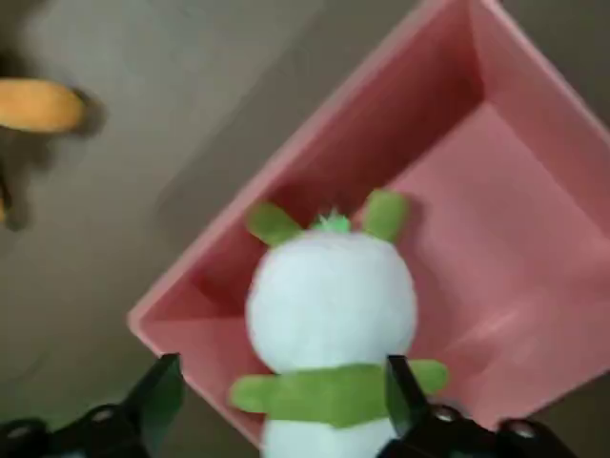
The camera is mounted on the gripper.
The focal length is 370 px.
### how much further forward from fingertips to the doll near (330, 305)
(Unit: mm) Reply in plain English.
Roughly 83 mm ahead of the tips.

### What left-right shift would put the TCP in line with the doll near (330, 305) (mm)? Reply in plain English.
That's 24 mm to the right.

